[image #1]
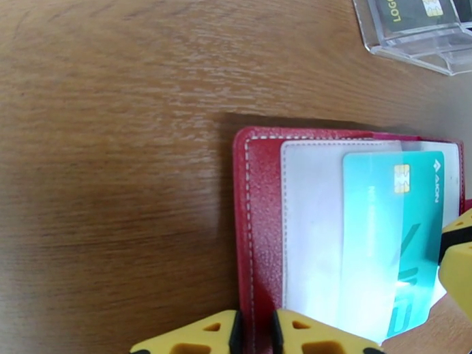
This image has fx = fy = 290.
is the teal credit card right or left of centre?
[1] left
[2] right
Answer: 2
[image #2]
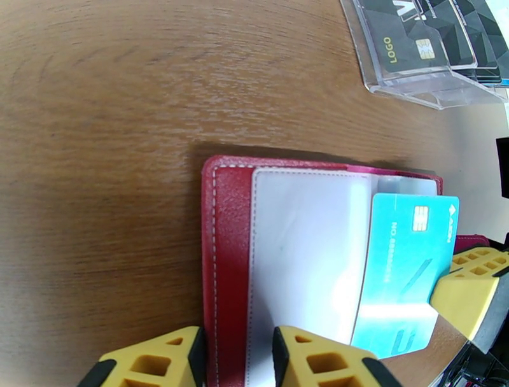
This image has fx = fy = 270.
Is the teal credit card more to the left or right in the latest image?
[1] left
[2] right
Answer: 2
